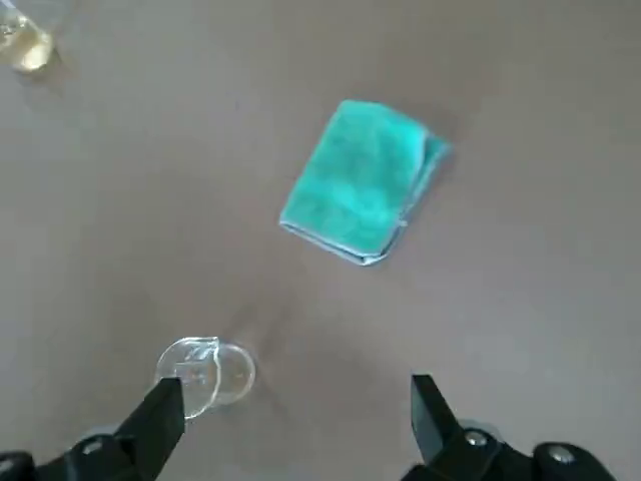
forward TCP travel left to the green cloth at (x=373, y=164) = 22.9 cm
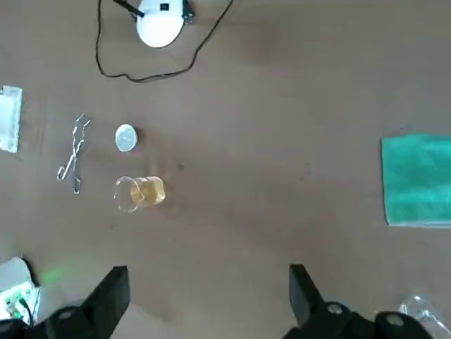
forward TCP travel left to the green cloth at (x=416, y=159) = 27.8 cm
